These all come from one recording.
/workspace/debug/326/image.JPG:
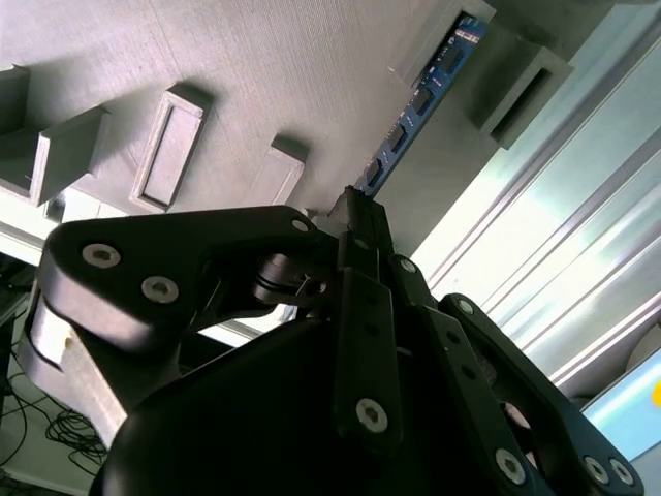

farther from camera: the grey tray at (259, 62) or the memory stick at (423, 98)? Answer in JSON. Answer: {"answer": "grey tray"}
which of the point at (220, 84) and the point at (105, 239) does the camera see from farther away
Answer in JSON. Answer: {"answer": "point at (220, 84)"}
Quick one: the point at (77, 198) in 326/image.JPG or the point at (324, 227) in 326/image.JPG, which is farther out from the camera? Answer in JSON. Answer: {"answer": "point at (77, 198) in 326/image.JPG"}
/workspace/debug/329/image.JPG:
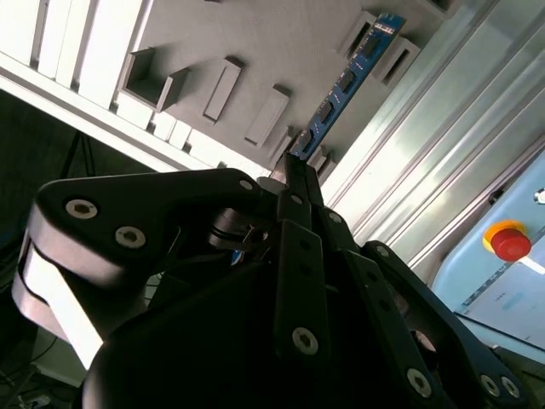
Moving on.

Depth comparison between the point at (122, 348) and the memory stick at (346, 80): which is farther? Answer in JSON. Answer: {"answer": "memory stick at (346, 80)"}
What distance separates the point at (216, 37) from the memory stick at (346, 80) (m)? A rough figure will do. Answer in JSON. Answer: {"answer_m": 0.16}
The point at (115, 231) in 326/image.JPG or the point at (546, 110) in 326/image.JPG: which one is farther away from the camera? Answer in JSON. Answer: {"answer": "point at (546, 110) in 326/image.JPG"}
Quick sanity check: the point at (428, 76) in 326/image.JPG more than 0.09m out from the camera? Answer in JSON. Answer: {"answer": true}
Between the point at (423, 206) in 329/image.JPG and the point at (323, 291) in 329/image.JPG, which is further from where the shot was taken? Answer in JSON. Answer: {"answer": "point at (423, 206) in 329/image.JPG"}
